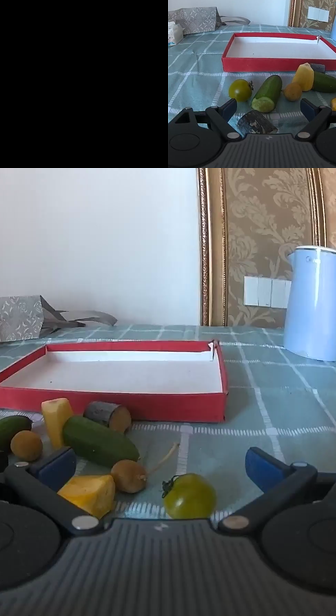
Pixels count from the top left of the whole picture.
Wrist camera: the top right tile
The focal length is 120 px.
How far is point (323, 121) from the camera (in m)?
0.071
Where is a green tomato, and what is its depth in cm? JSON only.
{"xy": [240, 90], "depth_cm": 16.8}
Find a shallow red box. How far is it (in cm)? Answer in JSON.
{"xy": [283, 64], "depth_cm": 24.5}
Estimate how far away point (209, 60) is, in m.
0.283
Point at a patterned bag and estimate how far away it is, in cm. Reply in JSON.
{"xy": [194, 20], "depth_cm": 44.8}
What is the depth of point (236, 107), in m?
0.129
